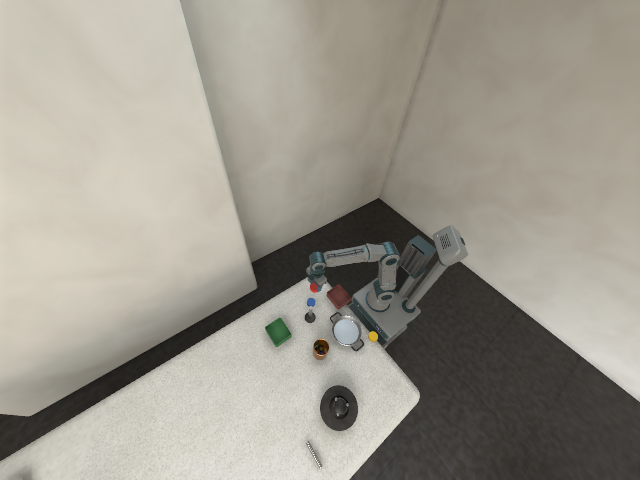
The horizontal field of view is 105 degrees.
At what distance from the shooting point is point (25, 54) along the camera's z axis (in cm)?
72.0

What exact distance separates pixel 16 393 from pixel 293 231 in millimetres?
2220

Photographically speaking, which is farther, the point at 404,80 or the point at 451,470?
the point at 404,80

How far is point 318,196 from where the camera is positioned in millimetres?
2561

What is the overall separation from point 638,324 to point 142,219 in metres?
3.361

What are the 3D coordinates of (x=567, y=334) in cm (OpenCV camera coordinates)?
(223.4, 85.3, 220.5)

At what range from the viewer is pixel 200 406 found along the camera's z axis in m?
1.217

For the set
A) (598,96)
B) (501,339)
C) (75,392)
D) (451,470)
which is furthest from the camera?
(501,339)

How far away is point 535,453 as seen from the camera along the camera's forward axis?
68.25 inches

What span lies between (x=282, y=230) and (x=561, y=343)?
2.843 metres

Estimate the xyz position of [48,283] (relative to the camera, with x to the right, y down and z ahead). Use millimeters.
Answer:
(-1310, 210, 1179)

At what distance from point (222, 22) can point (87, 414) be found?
6.565ft

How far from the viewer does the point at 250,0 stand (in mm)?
1199

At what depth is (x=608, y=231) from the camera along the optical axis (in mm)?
1702

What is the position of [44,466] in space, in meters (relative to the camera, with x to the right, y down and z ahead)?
(-1.184, 0.974, 1.050)

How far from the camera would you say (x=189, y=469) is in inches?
42.21

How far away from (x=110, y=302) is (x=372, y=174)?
2.649 meters

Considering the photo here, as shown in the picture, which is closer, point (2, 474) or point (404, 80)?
point (2, 474)

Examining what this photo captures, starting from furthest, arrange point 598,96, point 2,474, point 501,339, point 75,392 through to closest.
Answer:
point 501,339, point 75,392, point 598,96, point 2,474

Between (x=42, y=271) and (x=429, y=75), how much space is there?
298.8 cm

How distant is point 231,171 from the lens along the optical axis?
174.9 centimetres

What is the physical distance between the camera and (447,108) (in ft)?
7.208
